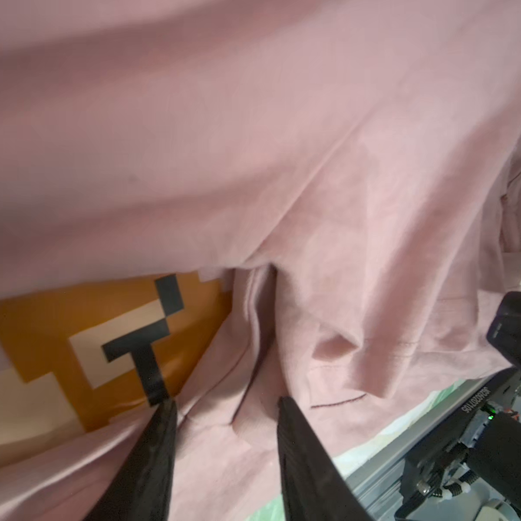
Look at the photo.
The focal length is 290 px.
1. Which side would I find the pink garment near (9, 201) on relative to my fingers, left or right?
left
